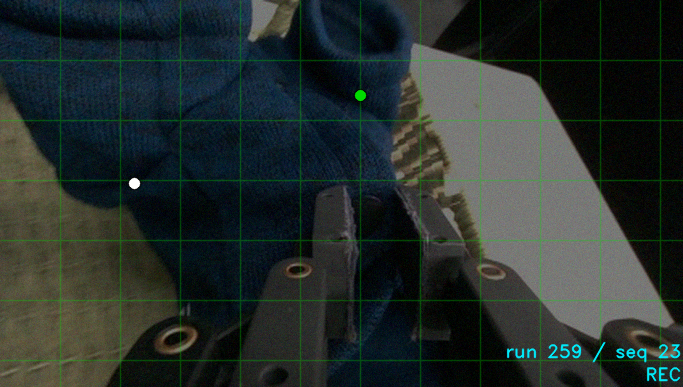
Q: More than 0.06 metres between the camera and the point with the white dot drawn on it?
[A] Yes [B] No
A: [A]
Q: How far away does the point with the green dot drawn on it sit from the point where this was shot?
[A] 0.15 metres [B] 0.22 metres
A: [A]
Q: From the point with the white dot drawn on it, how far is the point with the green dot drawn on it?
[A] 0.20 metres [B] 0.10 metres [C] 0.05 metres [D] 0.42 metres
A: [B]
